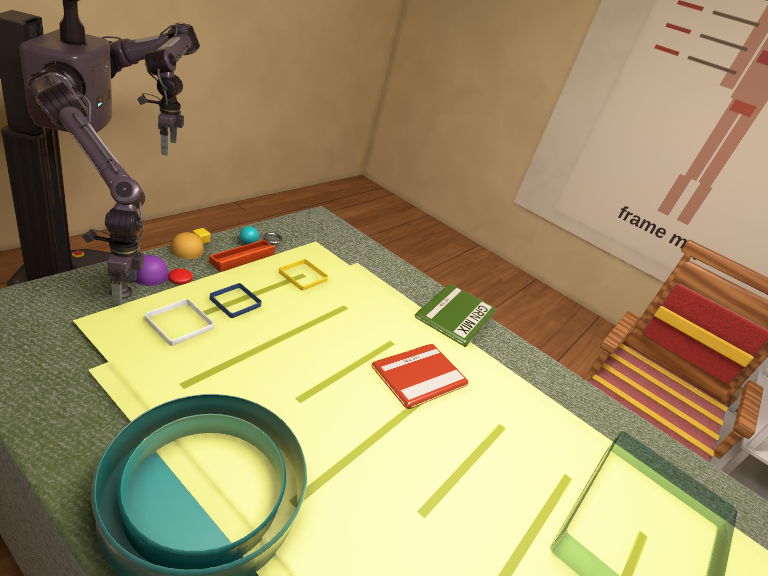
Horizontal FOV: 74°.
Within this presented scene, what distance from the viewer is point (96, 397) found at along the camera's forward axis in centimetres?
113.2

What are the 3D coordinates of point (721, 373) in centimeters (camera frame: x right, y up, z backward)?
(146.3, -37.1, -219.7)

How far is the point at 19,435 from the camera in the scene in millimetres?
1017

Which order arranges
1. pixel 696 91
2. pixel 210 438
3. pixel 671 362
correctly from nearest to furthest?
pixel 210 438, pixel 671 362, pixel 696 91

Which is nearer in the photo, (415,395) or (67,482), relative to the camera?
(67,482)

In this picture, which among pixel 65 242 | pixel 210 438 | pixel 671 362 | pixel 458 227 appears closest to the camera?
pixel 210 438

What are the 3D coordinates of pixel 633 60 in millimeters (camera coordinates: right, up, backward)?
(1465, 1336, -2976)

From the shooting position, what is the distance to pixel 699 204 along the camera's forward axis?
2.987 meters

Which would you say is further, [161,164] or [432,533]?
[161,164]

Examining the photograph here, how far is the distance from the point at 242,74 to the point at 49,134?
1518 millimetres

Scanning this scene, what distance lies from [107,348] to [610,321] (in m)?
3.249

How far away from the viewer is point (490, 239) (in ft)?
13.013

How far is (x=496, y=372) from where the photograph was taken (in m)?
1.539

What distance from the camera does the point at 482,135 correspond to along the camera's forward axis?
12.289ft

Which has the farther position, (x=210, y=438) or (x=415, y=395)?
(x=415, y=395)

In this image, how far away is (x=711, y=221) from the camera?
297.4 centimetres

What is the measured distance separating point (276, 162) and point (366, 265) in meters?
2.148

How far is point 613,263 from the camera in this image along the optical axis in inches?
135.02

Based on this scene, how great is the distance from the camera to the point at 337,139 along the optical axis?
4.085 metres

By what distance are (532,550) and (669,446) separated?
2.167ft

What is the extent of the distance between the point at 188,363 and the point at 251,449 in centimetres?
29.9

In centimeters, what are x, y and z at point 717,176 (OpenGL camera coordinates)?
(190.1, 63.6, -289.0)

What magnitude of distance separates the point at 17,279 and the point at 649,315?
9.023 feet
